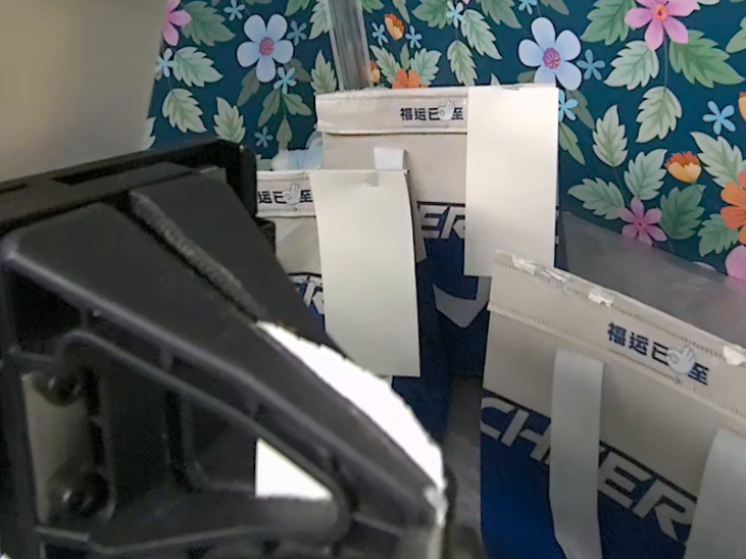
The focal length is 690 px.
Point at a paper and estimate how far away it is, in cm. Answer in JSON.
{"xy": [513, 114], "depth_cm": 52.4}
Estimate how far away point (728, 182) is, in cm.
71.3
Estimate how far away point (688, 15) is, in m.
0.668
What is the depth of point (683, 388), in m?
0.322
